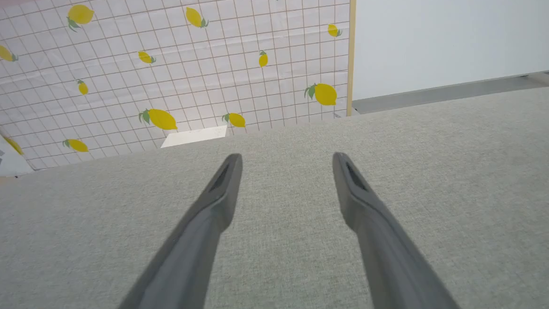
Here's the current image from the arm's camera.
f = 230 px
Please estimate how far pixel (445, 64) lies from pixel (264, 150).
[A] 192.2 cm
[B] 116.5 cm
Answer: [B] 116.5 cm
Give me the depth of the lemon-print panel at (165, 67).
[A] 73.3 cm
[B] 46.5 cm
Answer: [A] 73.3 cm
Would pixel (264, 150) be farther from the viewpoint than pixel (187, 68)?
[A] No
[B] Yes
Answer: [A] No
